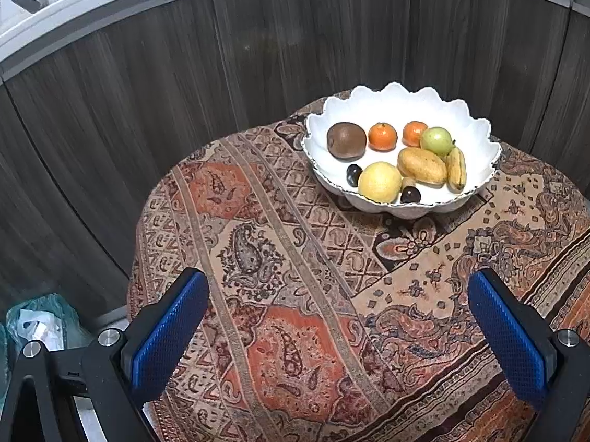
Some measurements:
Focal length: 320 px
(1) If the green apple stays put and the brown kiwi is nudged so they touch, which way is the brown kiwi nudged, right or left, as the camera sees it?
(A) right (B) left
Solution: A
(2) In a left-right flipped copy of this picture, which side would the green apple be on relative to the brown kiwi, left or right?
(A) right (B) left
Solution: B
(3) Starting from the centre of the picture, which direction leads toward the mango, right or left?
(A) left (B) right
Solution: B
